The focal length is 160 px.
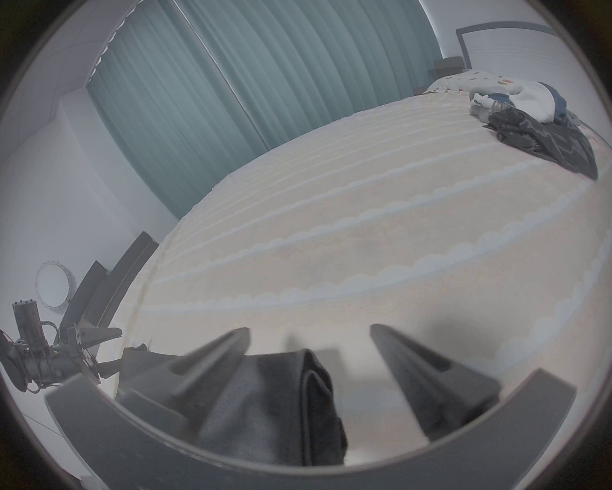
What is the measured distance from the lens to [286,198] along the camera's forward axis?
0.937 feet

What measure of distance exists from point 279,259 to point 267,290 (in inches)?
1.53

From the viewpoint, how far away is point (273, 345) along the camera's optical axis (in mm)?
114

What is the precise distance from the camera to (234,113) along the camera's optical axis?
109.2 centimetres

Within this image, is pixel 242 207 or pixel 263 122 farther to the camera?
pixel 263 122

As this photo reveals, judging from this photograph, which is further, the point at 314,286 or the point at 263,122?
the point at 263,122

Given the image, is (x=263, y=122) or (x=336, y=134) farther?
(x=263, y=122)

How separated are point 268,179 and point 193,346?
1.414ft

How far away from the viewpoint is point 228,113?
3.559ft

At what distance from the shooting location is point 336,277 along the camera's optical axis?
0.438ft

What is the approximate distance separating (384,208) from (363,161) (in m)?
0.152

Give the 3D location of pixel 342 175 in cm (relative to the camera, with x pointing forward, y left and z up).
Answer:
(25.7, -6.2, 11.6)

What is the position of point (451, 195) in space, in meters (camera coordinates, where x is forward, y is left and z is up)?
(0.130, -0.149, 0.052)

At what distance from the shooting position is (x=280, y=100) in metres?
1.031

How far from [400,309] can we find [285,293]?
94 mm

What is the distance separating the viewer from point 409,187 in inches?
6.52

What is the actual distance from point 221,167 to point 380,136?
1.610 meters

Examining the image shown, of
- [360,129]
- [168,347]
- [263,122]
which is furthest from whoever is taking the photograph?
[263,122]

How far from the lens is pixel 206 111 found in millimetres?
1055

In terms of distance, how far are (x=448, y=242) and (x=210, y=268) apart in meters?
0.299

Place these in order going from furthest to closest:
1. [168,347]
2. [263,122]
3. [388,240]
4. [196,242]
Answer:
[263,122] → [196,242] → [168,347] → [388,240]

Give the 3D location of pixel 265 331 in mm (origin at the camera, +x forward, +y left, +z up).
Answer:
(126, 33, -71)

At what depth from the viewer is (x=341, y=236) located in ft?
0.535
